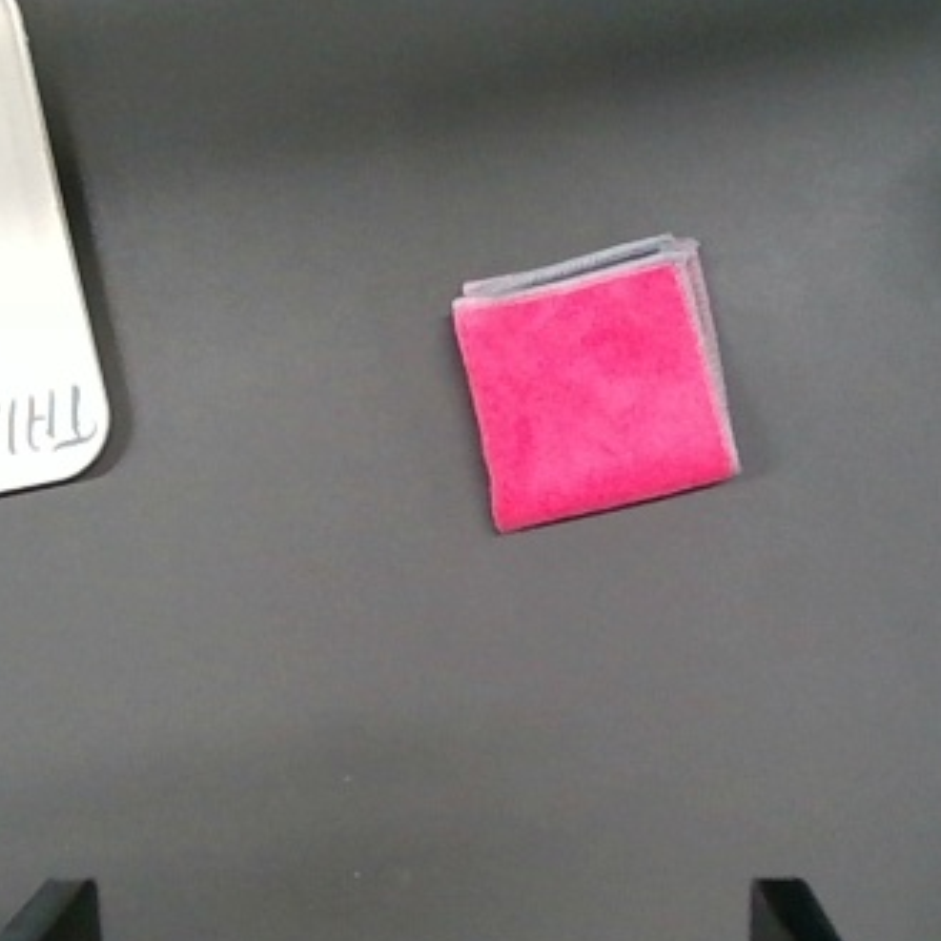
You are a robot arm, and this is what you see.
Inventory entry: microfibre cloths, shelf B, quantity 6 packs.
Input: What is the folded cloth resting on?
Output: The folded cloth is resting on a plain dark grey surface.
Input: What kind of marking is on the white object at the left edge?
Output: It has dark, handwritten-looking letters near its rounded corner.
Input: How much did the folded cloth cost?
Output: The photo can't tell me what the cloth cost.
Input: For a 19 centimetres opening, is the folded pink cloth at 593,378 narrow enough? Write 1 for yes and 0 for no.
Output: 1
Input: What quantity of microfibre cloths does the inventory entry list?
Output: The entry lists 6 packs of microfibre cloths.
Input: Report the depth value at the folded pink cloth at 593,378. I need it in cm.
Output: About 53.0 centimetres.
